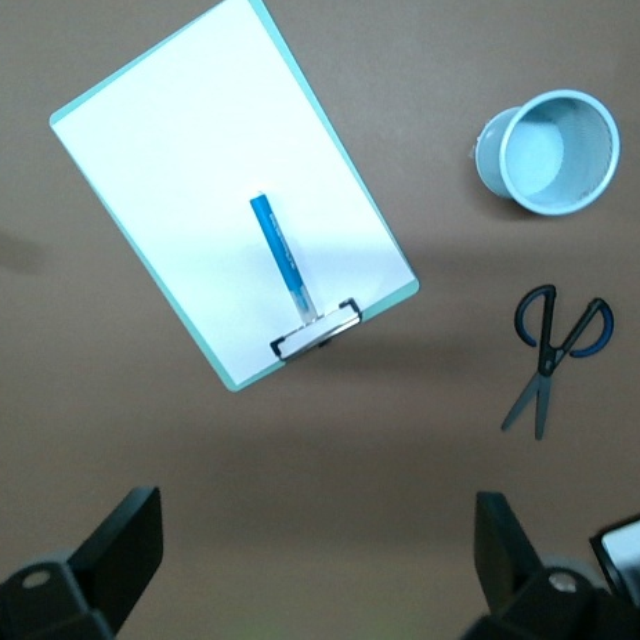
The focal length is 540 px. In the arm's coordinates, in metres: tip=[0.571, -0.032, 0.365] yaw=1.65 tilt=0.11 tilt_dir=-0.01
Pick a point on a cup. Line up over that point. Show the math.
Cup: at (546, 155)
Spot straight below the gripper: (347, 289)
Error right in the picture ≈ 0.184 m
Error up in the picture ≈ 0.122 m
Picture right, in the arm's axes = (cos(yaw), sin(yaw)) = (cos(1.65), sin(1.65)) = (-0.079, 0.997)
Picture up, in the arm's axes = (-sin(yaw), cos(yaw)) = (-0.997, -0.079)
Move = error right * picture right + error up * picture up = 0.184 * (-0.079, 0.997) + 0.122 * (-0.997, -0.079) = (-0.136, 0.174) m
Target = tip + move = (0.571, -0.032) + (-0.136, 0.174) = (0.435, 0.142) m
Length of the move = sqrt((-0.136)^2 + 0.174^2) = 0.221 m
Lined up before moving (within 0.02 m)? 0.221 >= 0.02, so no
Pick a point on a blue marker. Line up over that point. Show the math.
Blue marker: at (264, 214)
Spot straight below the gripper: (347, 289)
Error right in the picture ≈ -0.073 m
Error up in the picture ≈ 0.073 m
Picture right, in the arm's axes = (cos(yaw), sin(yaw)) = (cos(1.65), sin(1.65)) = (-0.079, 0.997)
Picture up, in the arm's axes = (-sin(yaw), cos(yaw)) = (-0.997, -0.079)
Move = error right * picture right + error up * picture up = -0.073 * (-0.079, 0.997) + 0.073 * (-0.997, -0.079) = (-0.067, -0.079) m
Target = tip + move = (0.571, -0.032) + (-0.067, -0.079) = (0.504, -0.111) m
Length of the move = sqrt((-0.067)^2 + (-0.079)^2) = 0.104 m
Lined up before moving (within 0.02 m)? 0.104 >= 0.02, so no
